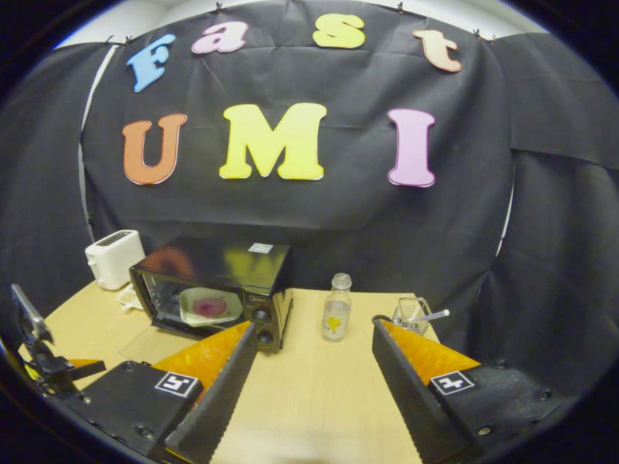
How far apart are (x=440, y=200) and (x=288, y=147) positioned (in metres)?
0.521

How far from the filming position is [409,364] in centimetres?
8.3

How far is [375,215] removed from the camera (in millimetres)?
720

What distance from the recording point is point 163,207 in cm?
72.4

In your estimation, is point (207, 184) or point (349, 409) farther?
point (207, 184)

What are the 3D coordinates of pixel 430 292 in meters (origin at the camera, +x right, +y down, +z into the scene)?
(0.453, 0.257, 0.782)

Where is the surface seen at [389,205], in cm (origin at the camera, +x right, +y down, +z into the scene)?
(24.8, -9.3, 70.7)

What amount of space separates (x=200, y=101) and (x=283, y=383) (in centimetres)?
92.1

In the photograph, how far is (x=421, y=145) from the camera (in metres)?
0.640

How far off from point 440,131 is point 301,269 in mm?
706

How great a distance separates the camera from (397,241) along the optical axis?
2.418 feet

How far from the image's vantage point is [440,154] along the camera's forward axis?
64.2cm

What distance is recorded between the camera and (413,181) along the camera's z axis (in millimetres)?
675

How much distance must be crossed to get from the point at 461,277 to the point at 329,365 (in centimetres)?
64.8

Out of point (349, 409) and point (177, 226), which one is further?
point (177, 226)

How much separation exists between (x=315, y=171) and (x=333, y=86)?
0.338m

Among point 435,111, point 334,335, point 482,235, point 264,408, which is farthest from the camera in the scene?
point 482,235

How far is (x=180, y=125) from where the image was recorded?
2.094ft

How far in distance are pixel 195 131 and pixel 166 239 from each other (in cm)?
43.7

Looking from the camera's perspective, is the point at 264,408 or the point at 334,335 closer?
the point at 264,408

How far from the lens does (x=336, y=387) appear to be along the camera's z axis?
358 mm

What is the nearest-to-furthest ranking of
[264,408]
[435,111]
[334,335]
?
[264,408] < [334,335] < [435,111]

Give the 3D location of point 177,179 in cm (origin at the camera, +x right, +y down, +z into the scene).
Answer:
(-44.2, -20.2, 69.5)
